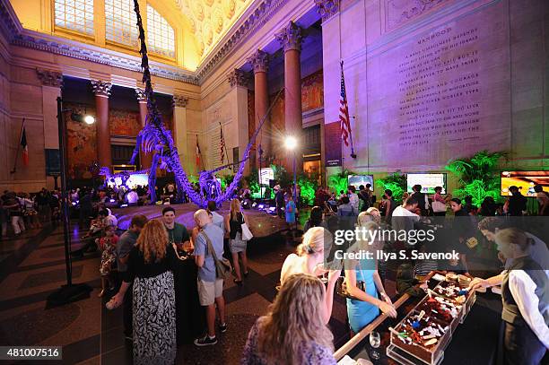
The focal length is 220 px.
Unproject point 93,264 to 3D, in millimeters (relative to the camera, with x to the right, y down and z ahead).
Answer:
(-4461, 2014, 5551)

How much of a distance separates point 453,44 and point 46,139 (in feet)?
78.5

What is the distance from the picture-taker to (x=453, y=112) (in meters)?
7.45

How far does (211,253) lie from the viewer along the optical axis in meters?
2.77

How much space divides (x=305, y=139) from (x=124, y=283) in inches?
627

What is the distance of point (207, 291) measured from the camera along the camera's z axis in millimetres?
2756

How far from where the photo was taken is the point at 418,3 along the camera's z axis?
814cm

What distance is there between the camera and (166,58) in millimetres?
22969

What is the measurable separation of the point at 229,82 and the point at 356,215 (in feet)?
54.0

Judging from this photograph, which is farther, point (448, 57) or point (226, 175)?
point (226, 175)

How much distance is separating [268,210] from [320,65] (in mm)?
11153

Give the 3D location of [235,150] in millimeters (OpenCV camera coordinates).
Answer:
(-3142, -2600, 18109)

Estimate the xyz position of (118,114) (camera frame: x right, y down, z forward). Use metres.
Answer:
(-15.65, -6.86, 22.62)

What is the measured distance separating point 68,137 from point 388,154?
81.7 ft

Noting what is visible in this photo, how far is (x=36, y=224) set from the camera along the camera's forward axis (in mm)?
10258

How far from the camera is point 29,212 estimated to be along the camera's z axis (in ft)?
32.6

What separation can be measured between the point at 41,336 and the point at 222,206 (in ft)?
23.3

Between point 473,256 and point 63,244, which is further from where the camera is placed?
point 63,244

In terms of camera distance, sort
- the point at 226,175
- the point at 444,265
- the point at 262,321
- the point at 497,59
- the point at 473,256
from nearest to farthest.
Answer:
the point at 262,321 < the point at 444,265 < the point at 473,256 < the point at 497,59 < the point at 226,175

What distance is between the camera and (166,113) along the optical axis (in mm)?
25188

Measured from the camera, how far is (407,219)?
426 centimetres

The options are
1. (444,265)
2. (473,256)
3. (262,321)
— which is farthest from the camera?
(473,256)
